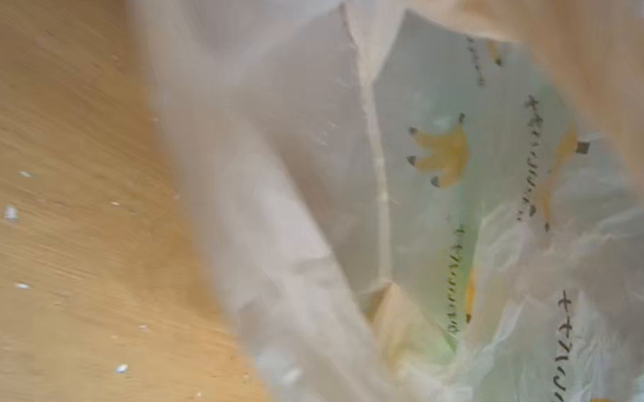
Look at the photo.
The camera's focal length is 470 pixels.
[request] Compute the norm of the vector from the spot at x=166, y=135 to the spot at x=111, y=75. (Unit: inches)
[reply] Roughly 1.9 inches in a straight line.
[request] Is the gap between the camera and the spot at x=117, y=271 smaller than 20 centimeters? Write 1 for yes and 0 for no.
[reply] 0
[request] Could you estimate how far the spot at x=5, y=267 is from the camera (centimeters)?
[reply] Looks like 26.8 centimeters.
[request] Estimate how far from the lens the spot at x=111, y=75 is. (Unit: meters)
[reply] Around 0.305 meters.
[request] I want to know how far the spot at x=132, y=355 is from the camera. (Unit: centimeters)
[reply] About 30.9 centimeters.
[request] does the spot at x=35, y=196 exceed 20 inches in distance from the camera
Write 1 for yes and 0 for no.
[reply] 0
